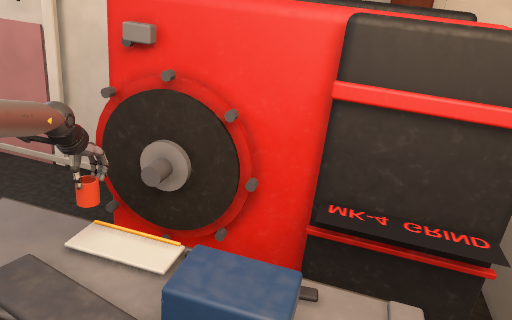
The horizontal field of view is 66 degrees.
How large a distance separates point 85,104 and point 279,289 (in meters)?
2.915

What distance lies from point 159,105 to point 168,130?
0.087 meters

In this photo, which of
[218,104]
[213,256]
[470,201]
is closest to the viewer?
[213,256]

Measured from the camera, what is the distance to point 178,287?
0.720 metres

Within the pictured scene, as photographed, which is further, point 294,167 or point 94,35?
point 94,35

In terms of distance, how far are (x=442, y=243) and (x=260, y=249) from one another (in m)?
0.630

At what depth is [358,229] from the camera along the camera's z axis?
3.552ft

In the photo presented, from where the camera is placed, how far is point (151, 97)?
4.237 ft

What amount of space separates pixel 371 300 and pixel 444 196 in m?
0.388

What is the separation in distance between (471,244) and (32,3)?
3.323 metres

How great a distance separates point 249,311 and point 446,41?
0.800 m

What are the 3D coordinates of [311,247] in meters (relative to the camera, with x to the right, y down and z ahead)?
(0.183, 0.288, 1.295)

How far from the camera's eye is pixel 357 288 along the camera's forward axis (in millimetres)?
1298

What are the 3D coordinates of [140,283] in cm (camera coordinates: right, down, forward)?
(-26.8, 28.6, 91.1)

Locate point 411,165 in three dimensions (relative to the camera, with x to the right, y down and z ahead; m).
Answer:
(0.439, 0.016, 1.112)

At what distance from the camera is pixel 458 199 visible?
1108 mm

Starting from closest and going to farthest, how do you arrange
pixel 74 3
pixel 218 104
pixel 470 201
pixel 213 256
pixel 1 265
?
1. pixel 213 256
2. pixel 1 265
3. pixel 470 201
4. pixel 218 104
5. pixel 74 3

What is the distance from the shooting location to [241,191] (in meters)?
1.339

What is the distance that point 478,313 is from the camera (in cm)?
224.0

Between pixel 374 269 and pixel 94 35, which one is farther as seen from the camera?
pixel 94 35

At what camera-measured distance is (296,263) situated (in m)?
1.426

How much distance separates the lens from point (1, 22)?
3.047 m
